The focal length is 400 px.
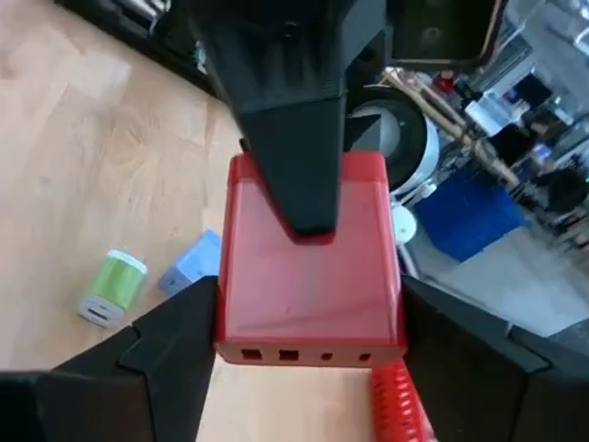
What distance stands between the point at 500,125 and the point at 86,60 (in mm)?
2587

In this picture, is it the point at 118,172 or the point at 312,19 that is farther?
the point at 118,172

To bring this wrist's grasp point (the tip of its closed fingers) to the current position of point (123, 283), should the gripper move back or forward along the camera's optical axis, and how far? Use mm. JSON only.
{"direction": "forward", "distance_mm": 110}

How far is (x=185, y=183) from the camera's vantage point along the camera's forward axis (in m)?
0.351

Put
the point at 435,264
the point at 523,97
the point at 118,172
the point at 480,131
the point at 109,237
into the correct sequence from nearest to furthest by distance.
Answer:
the point at 109,237 → the point at 118,172 → the point at 480,131 → the point at 435,264 → the point at 523,97

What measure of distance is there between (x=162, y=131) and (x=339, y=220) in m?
0.320

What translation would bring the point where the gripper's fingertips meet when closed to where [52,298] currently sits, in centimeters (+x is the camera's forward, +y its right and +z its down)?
(10.4, -14.0, 2.6)

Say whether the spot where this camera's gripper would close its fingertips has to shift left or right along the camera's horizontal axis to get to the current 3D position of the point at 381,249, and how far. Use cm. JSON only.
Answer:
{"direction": "right", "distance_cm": 1.8}

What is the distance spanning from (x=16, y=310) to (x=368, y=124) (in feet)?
0.664

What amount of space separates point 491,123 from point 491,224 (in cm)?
80.3

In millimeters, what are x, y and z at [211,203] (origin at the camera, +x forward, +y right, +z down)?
(359, -77, -16)

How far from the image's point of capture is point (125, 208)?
0.289 m

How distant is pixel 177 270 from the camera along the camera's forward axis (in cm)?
25.6

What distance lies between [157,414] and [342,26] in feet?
0.315

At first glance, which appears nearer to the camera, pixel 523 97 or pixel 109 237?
pixel 109 237

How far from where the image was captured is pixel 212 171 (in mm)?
391

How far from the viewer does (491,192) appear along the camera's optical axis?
9.340ft

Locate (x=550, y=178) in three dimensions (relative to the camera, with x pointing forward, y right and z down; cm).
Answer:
(493.2, 304.6, -50.6)

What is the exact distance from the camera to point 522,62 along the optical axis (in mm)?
4511

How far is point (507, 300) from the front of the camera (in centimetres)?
335.5

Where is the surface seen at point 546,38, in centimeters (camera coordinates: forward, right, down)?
(440.9, 268.8, -195.3)

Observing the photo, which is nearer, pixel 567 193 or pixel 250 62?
pixel 250 62

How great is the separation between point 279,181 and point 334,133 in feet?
0.058

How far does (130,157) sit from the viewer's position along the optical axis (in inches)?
12.78

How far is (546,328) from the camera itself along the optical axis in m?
3.539

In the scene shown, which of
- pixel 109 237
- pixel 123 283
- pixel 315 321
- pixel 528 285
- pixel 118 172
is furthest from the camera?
pixel 528 285

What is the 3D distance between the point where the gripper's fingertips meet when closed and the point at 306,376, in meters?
0.224
